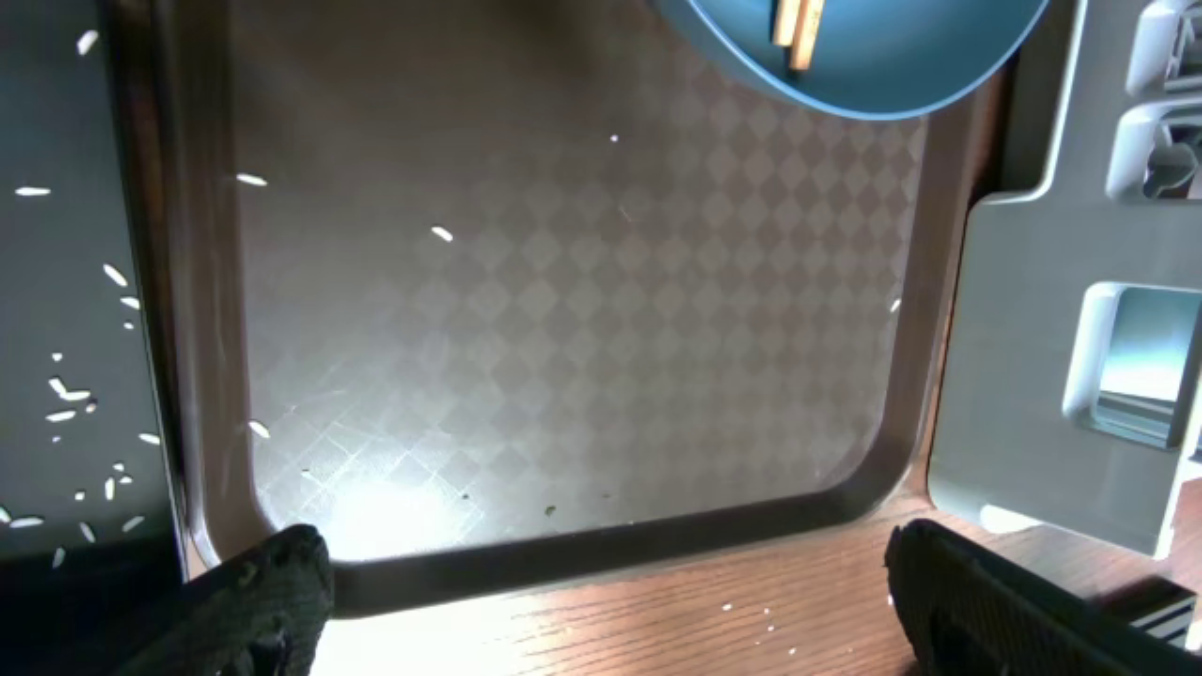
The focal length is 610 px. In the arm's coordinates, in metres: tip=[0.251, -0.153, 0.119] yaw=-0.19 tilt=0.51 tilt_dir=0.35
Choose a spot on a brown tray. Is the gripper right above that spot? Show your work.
Brown tray: pixel (590, 391)
Spot straight below the gripper: (443, 369)
Gap right in the image ≈ 0.055 m
Gap up in the image ≈ -0.014 m
Image right, in the arm's axes = (cos(yaw), sin(yaw)) = (cos(-0.19), sin(-0.19)) = (0.982, -0.189)
Image up, in the arm's axes = (-sin(yaw), cos(yaw)) = (0.189, 0.982)
Move = gap right × image right + gap up × image up = 0.055 × (0.982, -0.189) + (-0.014) × (0.189, 0.982) = (0.051, -0.024) m
Goal = tip + move = (0.251, -0.153) + (0.051, -0.024) = (0.302, -0.177) m
Length of the move = √(0.051² + (-0.024)²) = 0.056 m
Lined up (within 0.02 m)? 0.056 ≥ 0.02, so no
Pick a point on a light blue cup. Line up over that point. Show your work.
Light blue cup: pixel (908, 53)
Spot straight below the gripper: (443, 369)
Gap right in the image ≈ 0.174 m
Gap up in the image ≈ 0.114 m
Image right, in the arm's axes = (cos(yaw), sin(yaw)) = (cos(-0.19), sin(-0.19)) = (0.982, -0.189)
Image up, in the arm's axes = (-sin(yaw), cos(yaw)) = (0.189, 0.982)
Move = gap right × image right + gap up × image up = 0.174 × (0.982, -0.189) + 0.114 × (0.189, 0.982) = (0.192, 0.079) m
Goal = tip + move = (0.251, -0.153) + (0.192, 0.079) = (0.443, -0.074) m
Length of the move = √(0.192² + 0.079²) = 0.208 m
Already lined up (within 0.02 m)? 0.208 ≥ 0.02, so no
